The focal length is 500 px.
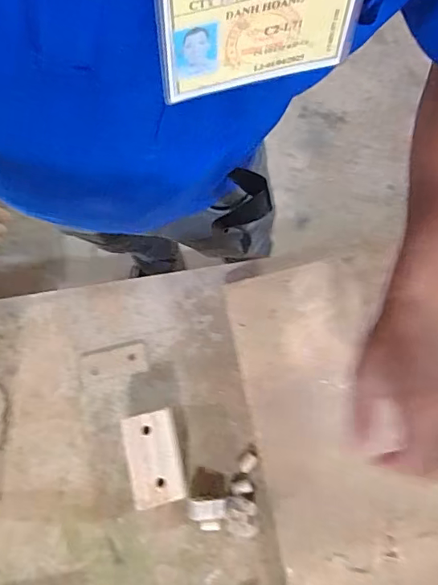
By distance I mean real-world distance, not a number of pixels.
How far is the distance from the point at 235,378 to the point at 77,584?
0.27 meters

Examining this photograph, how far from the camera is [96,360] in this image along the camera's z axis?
0.61 metres

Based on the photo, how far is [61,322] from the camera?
0.62 metres

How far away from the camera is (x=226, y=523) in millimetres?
566

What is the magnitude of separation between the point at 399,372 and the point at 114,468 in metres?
0.35

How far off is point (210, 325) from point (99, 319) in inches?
5.44

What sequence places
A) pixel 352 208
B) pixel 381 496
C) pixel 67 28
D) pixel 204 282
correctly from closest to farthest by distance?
pixel 67 28 < pixel 381 496 < pixel 204 282 < pixel 352 208

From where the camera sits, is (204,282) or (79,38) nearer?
(79,38)

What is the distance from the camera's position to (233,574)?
1.856ft

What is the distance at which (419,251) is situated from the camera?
427 millimetres

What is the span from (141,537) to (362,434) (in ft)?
0.94

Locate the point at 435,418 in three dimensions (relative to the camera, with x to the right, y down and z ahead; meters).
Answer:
(0.172, 0.097, 0.409)

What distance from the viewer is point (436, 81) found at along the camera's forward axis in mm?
407

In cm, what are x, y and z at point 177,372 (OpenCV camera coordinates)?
(-5.0, 9.2, 60.9)

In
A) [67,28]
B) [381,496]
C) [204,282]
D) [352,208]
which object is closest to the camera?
[67,28]

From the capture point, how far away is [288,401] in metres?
0.59

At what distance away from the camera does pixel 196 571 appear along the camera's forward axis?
1.863ft

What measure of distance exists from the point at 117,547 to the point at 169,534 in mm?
59

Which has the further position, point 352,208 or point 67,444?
point 352,208

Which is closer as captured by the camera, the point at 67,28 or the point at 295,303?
the point at 67,28

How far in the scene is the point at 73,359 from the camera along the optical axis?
2.005 feet

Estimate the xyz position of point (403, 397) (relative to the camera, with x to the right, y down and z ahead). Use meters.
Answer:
(0.147, 0.082, 0.409)

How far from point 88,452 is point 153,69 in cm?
48.1
